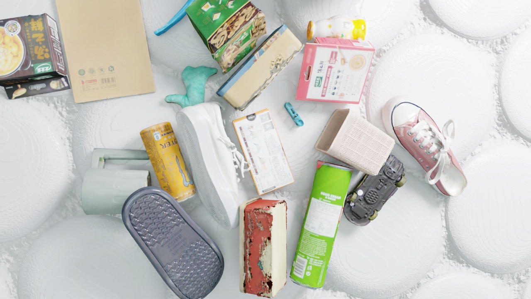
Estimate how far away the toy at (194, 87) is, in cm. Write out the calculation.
Opposite edges: (201, 65), (182, 107)
Actual size across the line of sight ≈ 8.6 cm
Size in the image = √((201 − 182)² + (107 − 65)²) = 46 px
Focal length ≈ 380 px
Depth = focal length × actual size / size in the image = 380 × 8.6 / 46 = 71.0 cm
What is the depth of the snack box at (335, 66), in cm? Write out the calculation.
Opposite edges: (300, 69), (369, 69)
Actual size across the line of sight ≈ 12.8 cm
Size in the image = 369 − 300 = 69 px
Depth = focal length × actual size / size in the image = 380 × 12.8 / 69 = 70.5 cm
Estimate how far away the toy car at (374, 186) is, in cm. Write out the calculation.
Opposite edges: (400, 161), (348, 220)
Actual size across the line of sight ≈ 15.6 cm
Size in the image = √((400 − 348)² + (220 − 161)²) = 79 px
Depth = focal length × actual size / size in the image = 380 × 15.6 / 79 = 75.0 cm
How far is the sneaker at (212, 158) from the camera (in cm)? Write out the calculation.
Opposite edges: (194, 105), (236, 227)
Actual size across the line of sight ≈ 23.8 cm
Size in the image = √((236 − 194)² + (227 − 105)²) = 129 px
Depth = focal length × actual size / size in the image = 380 × 23.8 / 129 = 70.1 cm
